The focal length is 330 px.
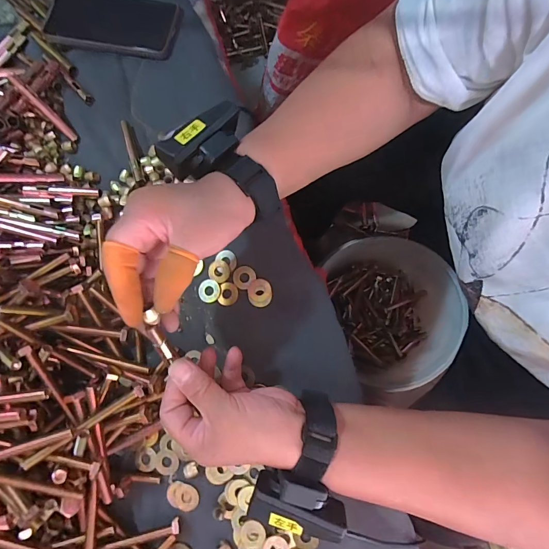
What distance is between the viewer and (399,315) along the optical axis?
26.03 inches

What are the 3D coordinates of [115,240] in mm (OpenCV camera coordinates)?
(-103, -22, 213)

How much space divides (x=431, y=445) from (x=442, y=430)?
2.2cm

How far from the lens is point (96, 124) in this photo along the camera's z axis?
0.412m

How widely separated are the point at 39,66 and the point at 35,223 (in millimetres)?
200

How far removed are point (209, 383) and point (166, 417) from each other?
1.97 inches

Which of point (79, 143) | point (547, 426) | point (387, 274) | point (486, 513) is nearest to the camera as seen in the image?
point (486, 513)

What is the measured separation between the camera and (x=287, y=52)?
46.1 cm

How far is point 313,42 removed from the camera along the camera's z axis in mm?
443

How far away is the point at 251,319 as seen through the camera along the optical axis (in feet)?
1.124

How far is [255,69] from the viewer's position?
99.9 centimetres

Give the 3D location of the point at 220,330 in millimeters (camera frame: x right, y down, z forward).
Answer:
(-57, 60, 347)

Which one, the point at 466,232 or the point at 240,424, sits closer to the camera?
the point at 240,424

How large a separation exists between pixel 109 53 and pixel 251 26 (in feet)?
2.235

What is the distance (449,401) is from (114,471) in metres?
0.471

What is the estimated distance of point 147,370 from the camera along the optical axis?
32.3 cm

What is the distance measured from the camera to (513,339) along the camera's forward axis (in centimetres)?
30.4

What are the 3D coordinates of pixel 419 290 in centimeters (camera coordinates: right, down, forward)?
(29.1, 3.5, 68.8)

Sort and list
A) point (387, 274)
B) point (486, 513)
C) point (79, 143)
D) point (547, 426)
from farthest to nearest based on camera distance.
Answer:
1. point (387, 274)
2. point (79, 143)
3. point (547, 426)
4. point (486, 513)

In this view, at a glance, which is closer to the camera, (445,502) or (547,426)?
(445,502)

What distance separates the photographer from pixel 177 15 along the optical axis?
410mm

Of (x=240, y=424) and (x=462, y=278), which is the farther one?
(x=462, y=278)

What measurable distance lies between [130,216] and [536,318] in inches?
12.57
